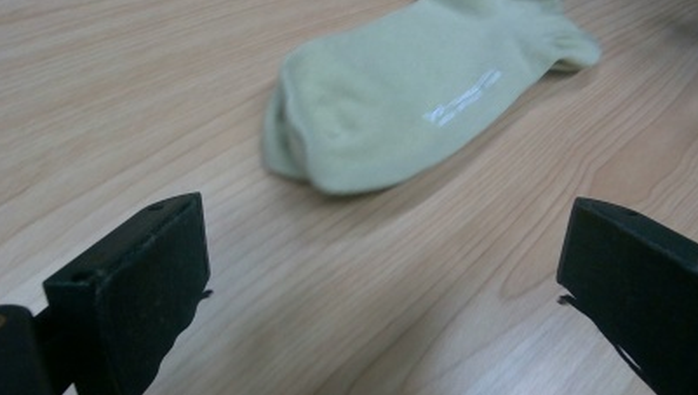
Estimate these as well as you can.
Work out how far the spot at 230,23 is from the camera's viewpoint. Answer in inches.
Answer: 7.3 in
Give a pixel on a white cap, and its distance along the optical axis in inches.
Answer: I can't find the white cap in this picture.
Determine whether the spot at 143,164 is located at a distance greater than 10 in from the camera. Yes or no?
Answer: no
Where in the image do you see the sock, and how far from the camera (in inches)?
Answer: 415,94, 7.0 in
